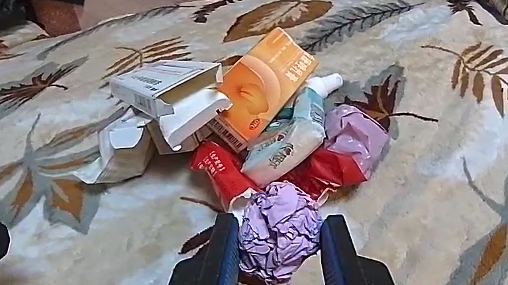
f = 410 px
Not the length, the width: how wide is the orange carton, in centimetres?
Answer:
4.5
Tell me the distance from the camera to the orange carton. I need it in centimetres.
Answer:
29.4
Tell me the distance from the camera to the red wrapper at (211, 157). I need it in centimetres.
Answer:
25.7
